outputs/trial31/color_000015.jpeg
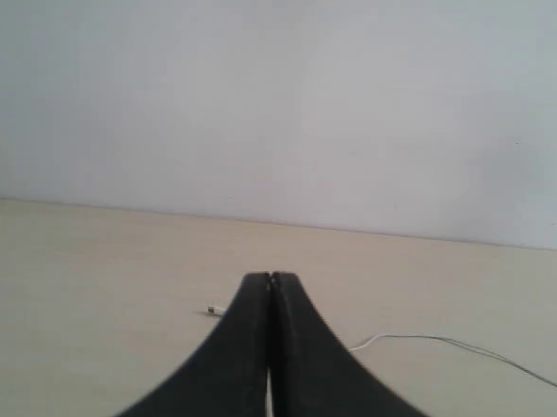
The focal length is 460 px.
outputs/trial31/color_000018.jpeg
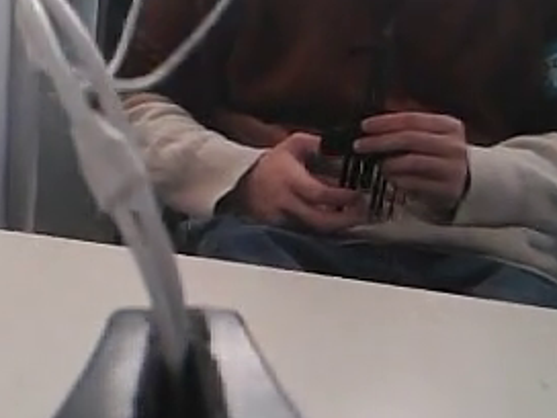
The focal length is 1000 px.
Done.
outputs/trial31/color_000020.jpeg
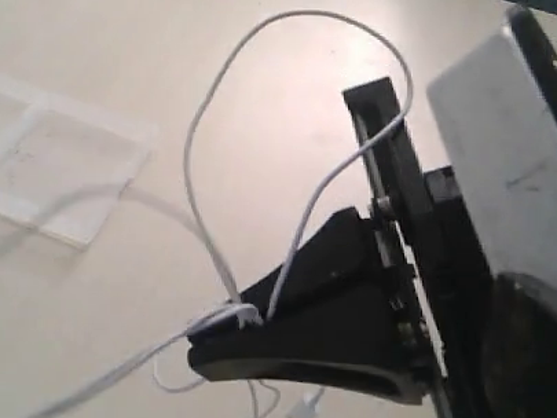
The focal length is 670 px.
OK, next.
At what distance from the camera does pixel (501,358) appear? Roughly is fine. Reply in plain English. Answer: Roughly 5 inches from the viewpoint.
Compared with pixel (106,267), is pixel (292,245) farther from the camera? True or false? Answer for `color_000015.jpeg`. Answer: True.
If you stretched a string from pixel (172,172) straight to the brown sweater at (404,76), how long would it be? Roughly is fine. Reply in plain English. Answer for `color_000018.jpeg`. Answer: ~11 inches
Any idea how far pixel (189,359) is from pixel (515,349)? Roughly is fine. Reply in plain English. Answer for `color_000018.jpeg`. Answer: Somewhere around 26 inches.
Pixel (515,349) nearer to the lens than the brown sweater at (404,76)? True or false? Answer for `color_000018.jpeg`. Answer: True.
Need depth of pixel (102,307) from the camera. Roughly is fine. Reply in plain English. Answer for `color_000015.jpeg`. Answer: I'd estimate 19 inches.
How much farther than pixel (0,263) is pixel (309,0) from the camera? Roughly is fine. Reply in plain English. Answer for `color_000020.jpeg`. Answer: 11 inches.
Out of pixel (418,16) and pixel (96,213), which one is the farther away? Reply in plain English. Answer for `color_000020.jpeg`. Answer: pixel (418,16)
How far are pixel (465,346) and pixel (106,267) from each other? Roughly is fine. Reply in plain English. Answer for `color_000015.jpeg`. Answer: ~16 inches
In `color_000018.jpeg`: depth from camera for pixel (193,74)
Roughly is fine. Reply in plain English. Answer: That's 47 inches.
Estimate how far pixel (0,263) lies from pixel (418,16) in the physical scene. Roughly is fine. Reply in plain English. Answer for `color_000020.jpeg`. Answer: Straight line: 19 inches.
